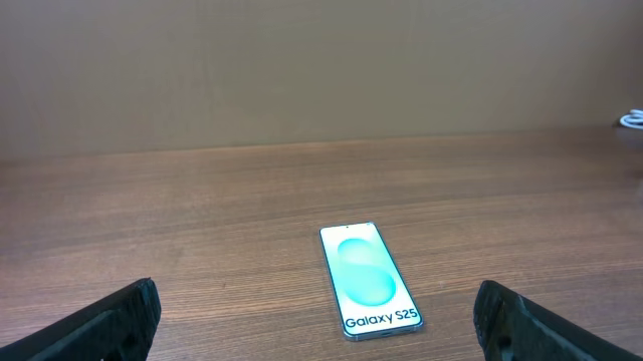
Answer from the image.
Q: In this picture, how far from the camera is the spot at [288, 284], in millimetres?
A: The camera is separated from the spot at [288, 284] by 326 millimetres.
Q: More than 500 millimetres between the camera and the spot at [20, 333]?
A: no
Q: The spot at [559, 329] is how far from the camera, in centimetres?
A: The spot at [559, 329] appears at a camera distance of 6.5 centimetres.
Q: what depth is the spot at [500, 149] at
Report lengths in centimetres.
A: The camera is separated from the spot at [500, 149] by 61.3 centimetres.
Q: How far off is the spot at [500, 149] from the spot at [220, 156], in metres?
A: Measured in 3D, the distance from the spot at [220, 156] to the spot at [500, 149] is 0.521 metres.
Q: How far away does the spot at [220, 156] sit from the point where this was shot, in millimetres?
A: The spot at [220, 156] is at a depth of 583 millimetres.
